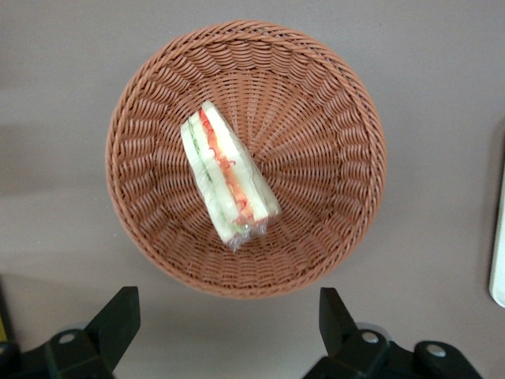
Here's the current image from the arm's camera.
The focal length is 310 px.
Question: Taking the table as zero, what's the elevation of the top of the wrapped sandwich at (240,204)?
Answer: It reaches 5.2 in.

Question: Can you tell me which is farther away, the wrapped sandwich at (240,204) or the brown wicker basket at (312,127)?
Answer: I'd go with the brown wicker basket.

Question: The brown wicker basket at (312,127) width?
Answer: About 11.3 in across.

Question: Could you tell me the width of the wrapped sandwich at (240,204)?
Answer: 2.2 in, roughly.

